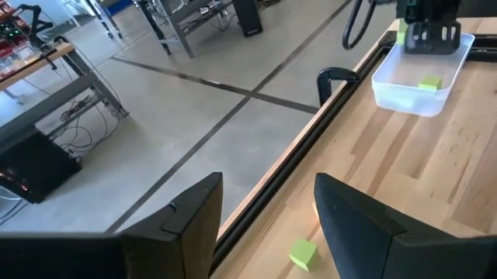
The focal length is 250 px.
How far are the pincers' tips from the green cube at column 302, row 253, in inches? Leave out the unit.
10.7
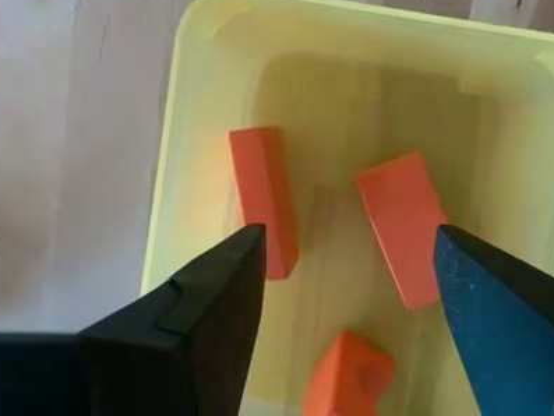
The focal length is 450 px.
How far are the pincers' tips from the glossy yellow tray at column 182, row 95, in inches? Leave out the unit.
2.9
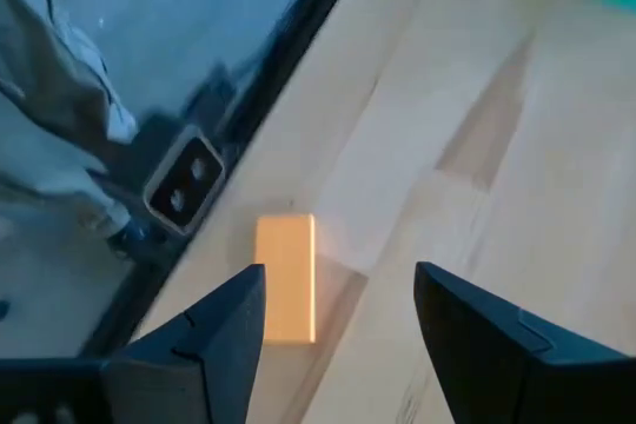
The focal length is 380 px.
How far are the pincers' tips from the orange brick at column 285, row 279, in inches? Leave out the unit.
3.3
